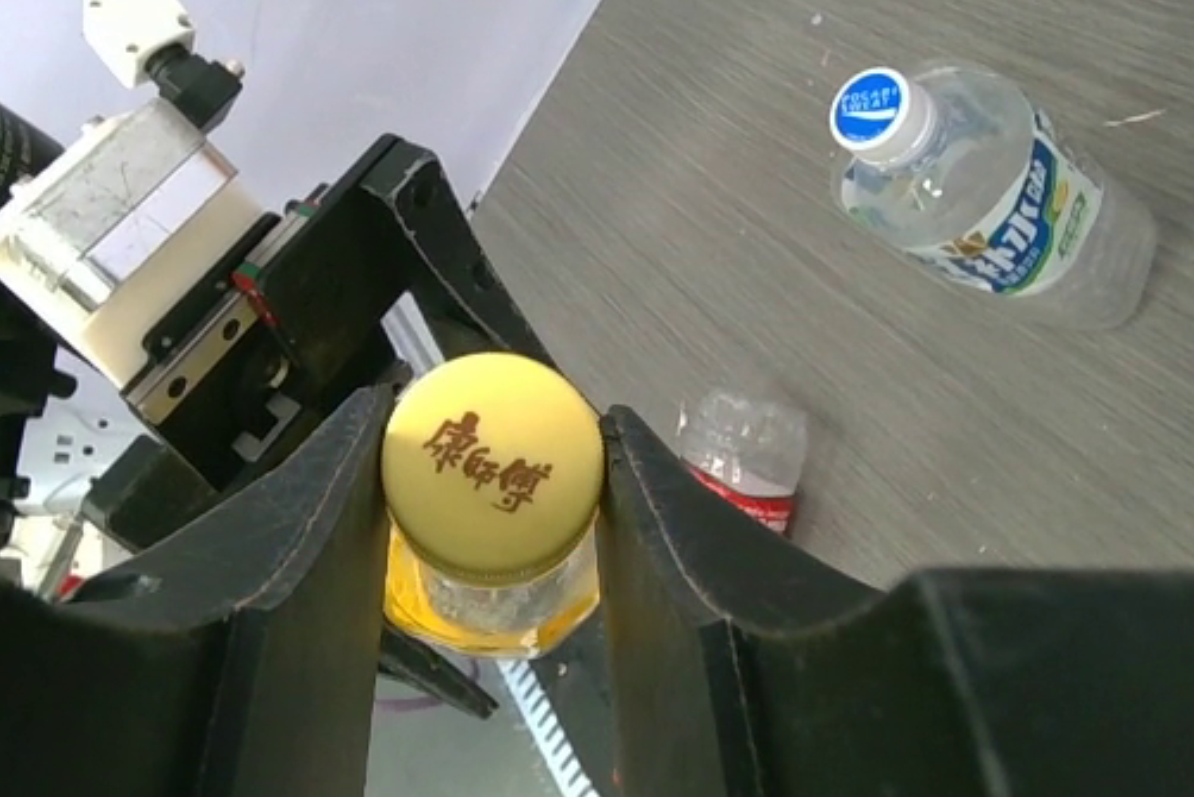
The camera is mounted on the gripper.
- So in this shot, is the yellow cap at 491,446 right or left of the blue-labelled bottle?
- Left
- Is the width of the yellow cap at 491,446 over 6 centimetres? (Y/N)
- N
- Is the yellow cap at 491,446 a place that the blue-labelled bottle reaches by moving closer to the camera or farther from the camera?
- Closer
